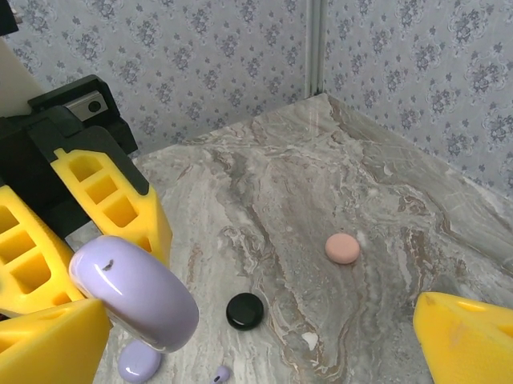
### Would a robot that believes the pink round disc at (343, 248) is further left than the black round disc at (244, 311) in this view be mistaken?
Yes.

### Suppose the black round disc at (244, 311) gets packed so it sits right over the pink round disc at (343, 248). In the photo, does the black round disc at (244, 311) move right or left?
Right.

